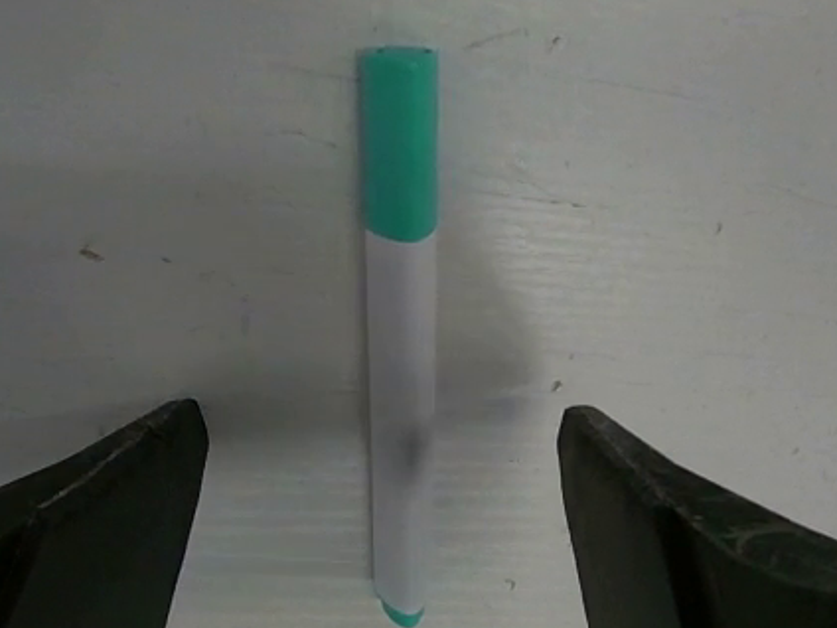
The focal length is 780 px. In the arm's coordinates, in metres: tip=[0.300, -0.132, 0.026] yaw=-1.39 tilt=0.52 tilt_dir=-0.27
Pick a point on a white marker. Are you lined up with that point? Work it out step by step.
White marker: pixel (395, 74)
Where the gripper would land: (371, 404)
Offset right in the image: about 0.004 m
Offset up in the image: about 0.064 m
Image right, in the arm's axes = (cos(yaw), sin(yaw)) = (cos(-1.39), sin(-1.39)) = (0.180, -0.984)
Image up, in the arm's axes = (-sin(yaw), cos(yaw)) = (0.984, 0.180)
Move = offset right * image right + offset up * image up = 0.004 * (0.180, -0.984) + 0.064 * (0.984, 0.180) = (0.064, 0.008) m
Goal = tip + move = (0.300, -0.132) + (0.064, 0.008) = (0.364, -0.124) m
Distance to move = sqrt(0.064^2 + 0.008^2) = 0.064 m
Lined up (within 0.02 m)? 0.064 >= 0.02, so no
